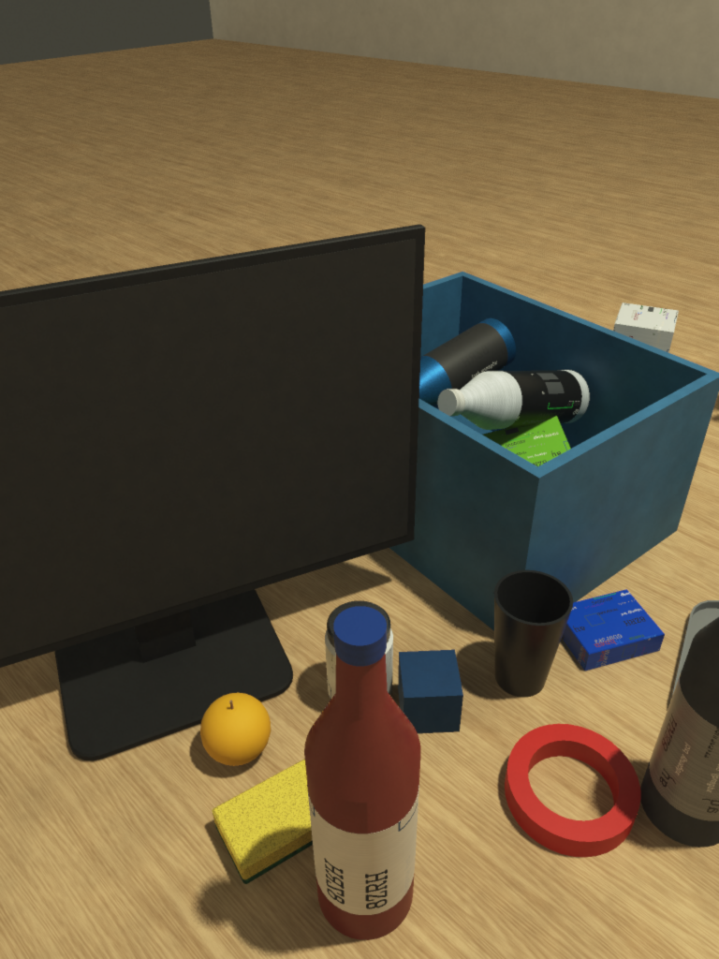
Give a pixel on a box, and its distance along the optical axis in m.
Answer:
(610, 630), 0.787 m

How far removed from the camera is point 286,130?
285.3cm

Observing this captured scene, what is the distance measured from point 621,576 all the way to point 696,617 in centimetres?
9.3

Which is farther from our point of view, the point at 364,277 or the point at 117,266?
the point at 117,266

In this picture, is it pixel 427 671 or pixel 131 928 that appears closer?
pixel 131 928

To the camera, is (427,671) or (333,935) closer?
(333,935)

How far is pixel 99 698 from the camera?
0.747 m

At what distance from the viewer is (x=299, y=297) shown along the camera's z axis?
24.46 inches

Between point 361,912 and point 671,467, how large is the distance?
0.565m

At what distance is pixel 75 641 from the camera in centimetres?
71.9

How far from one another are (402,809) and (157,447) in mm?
346

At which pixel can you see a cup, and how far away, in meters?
[524,640], 0.695 meters

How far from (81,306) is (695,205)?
1942mm

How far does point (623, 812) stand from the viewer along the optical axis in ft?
2.064

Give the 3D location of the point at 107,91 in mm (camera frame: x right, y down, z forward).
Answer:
(-1192, -1834, 3600)

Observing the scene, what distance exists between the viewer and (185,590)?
74.0 centimetres

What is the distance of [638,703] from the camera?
29.33 inches

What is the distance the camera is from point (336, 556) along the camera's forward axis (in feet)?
2.627

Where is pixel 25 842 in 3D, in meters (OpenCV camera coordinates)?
(-0.281, 0.305, 0.641)
